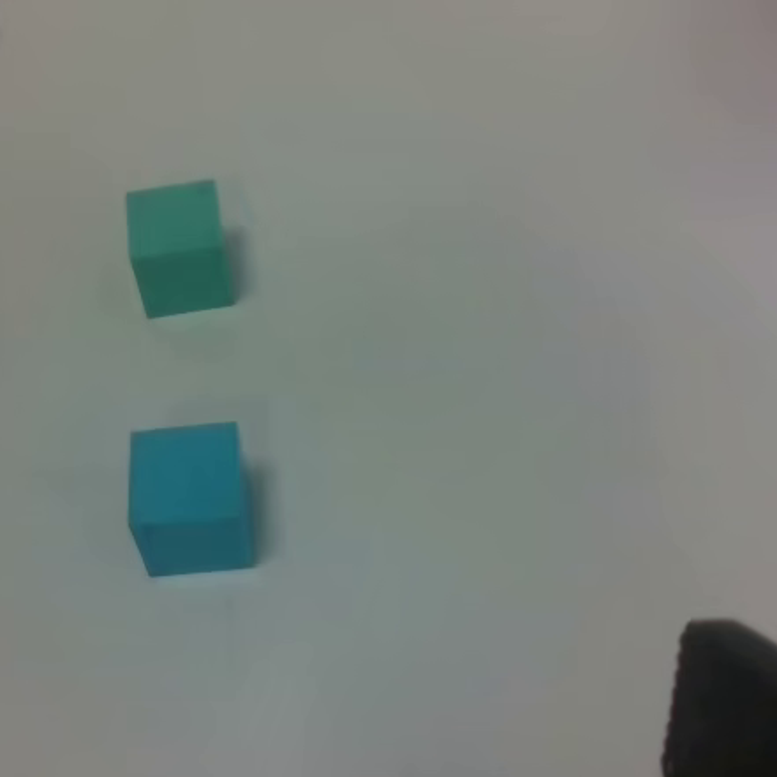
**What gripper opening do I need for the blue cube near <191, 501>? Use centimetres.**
roughly 4.2 cm

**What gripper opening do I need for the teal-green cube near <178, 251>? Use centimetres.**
roughly 4.0 cm

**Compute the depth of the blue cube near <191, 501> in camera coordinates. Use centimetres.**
roughly 36.9 cm

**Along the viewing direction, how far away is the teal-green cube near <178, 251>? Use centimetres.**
roughly 45.4 cm

